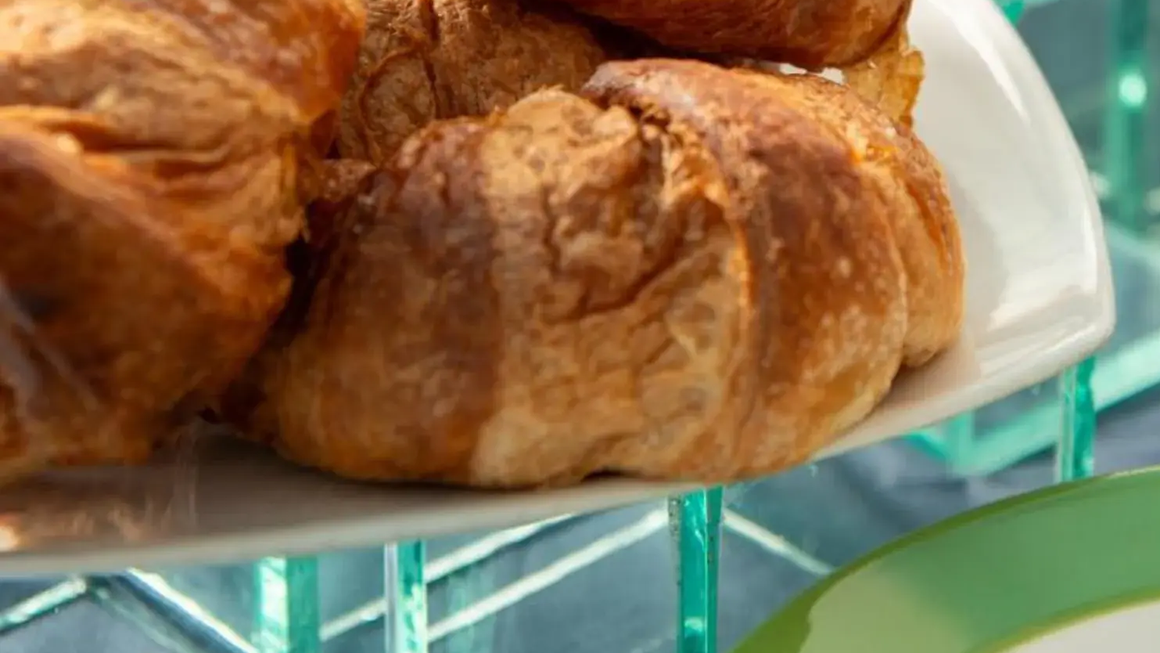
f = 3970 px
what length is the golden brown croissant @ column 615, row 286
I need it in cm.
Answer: 12.5 centimeters
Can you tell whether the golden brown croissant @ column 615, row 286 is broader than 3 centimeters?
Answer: yes
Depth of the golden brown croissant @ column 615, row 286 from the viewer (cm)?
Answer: 69.2 centimeters
